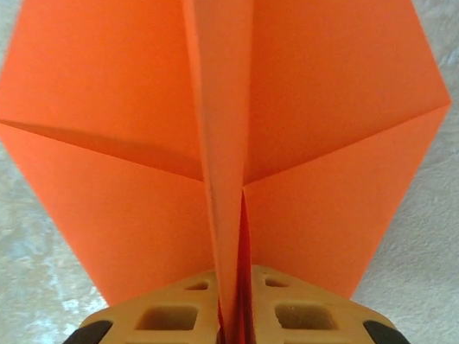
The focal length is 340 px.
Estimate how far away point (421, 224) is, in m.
0.092
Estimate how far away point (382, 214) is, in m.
0.090
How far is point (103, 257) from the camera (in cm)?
9.4
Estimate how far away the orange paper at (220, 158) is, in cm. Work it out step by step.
True size ≈ 10.6 cm
Endpoints: (14, 158), (422, 158)
Size in the image = 422 − 14 = 408 px
Depth = focal length × true size / size in the image = 340 × 10.6 / 408 = 8.8 cm
